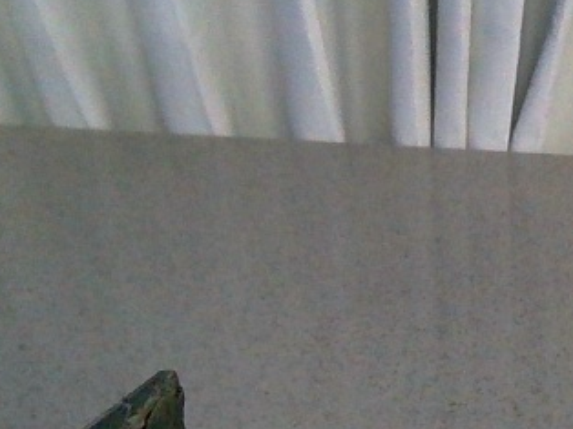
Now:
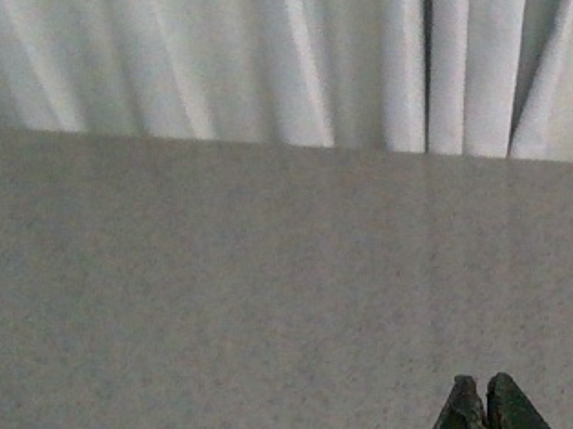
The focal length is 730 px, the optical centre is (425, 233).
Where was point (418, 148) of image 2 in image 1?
[424, 143]
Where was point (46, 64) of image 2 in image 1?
[74, 64]
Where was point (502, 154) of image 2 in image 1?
[503, 148]
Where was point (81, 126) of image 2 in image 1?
[106, 124]
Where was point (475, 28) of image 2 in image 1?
[477, 28]
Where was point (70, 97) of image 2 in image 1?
[96, 96]
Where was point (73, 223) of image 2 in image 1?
[103, 210]
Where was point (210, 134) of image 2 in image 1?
[228, 131]
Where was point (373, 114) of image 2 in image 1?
[382, 110]
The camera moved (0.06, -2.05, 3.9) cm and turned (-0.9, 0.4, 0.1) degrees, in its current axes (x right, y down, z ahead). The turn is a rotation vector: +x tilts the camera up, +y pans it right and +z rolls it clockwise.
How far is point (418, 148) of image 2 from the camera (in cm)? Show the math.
In image 1: (424, 143)
Lens distortion: small
Without the rotation = (424, 143) rotated by (0.9, -0.4, -0.1) degrees = (419, 131)
Shift in y = 131 − 148 = -17 px
Pixels from centre = 131 − 233 = -102 px
Depth = (focal length × move down − pixels from centre × move ahead) / shift = (730 × (-2.05) − (-102) × 3.9) / (-17) = (-1496.5 − (-397.8)) / (-17) = -1098.7 / (-17) = 64.6 cm
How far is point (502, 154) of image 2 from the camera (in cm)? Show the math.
In image 1: (503, 148)
Lens distortion: small
Without the rotation = (503, 148) rotated by (0.9, -0.4, -0.1) degrees = (498, 136)
Shift in y = 136 − 154 = -18 px
Pixels from centre = 136 − 233 = -97 px
Depth = (focal length × move down − pixels from centre × move ahead) / shift = (730 × (-2.05) − (-97) × 3.9) / (-18) = (-1496.5 − (-378.3)) / (-18) = -1118.2 / (-18) = 62.1 cm
